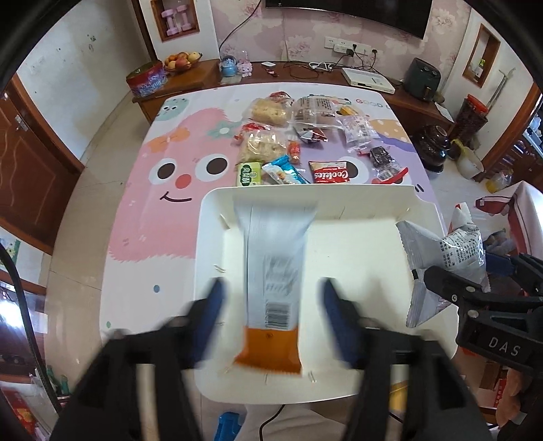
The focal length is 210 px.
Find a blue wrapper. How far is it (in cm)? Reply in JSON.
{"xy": [283, 171], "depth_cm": 32.8}
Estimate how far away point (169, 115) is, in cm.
46.2
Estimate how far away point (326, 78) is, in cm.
103.4
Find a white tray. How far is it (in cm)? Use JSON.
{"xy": [367, 200], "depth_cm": 27.0}
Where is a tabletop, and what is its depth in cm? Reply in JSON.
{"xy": [136, 210], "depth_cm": 34.7}
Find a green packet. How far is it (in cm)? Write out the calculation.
Pixel: (249, 173)
Edge pixels: (237, 174), (261, 174)
Span in the image = 261 - 237 = 24 px
Physical span ≈ 4.1 cm
Depth = focal length × physical span / span in the image = 210 × 4.1 / 24 = 35.9 cm
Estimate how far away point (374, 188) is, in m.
0.247
